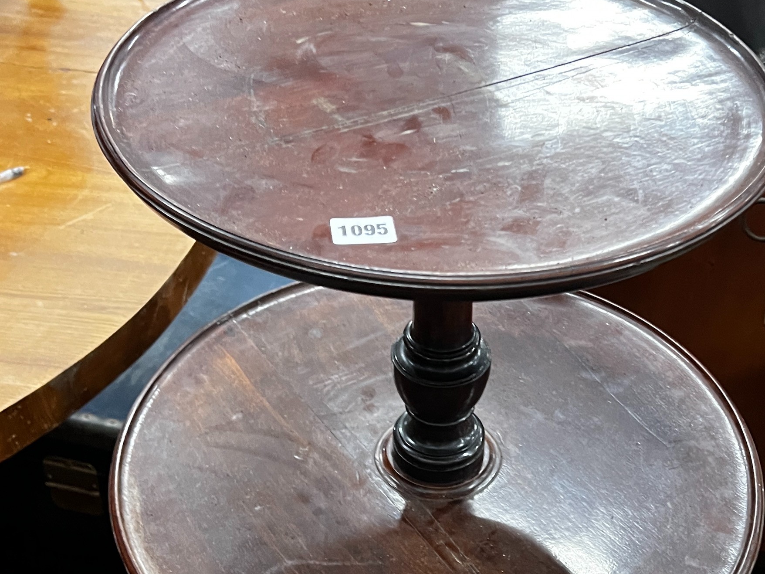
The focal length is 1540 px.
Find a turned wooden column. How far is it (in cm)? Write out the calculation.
Pixel: (439, 393)
Endpoints: (437, 483), (441, 300)
Span in the image = sqrt((441 - 437)^2 + (483 - 300)^2) = 183 px
Physical span ≈ 16.0 cm
Depth = focal length * physical span / span in the image = 1540 * 16.0 / 183 = 134.6 cm
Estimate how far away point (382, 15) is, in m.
1.274
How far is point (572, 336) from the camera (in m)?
1.589
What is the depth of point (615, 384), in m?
1.536
